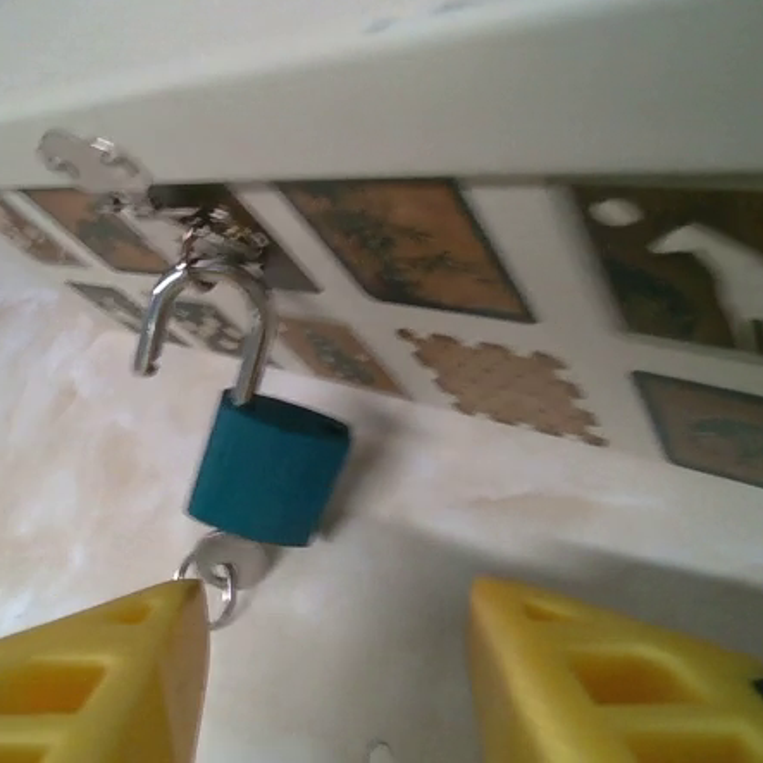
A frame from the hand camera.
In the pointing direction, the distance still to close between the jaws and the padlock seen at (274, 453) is 2.8 cm.
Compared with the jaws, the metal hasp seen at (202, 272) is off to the left.
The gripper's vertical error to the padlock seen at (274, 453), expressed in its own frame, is 0.8 cm up.
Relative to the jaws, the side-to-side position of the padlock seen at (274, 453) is 1.1 cm left.
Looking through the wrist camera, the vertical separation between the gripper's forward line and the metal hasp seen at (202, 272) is 3.9 cm up.
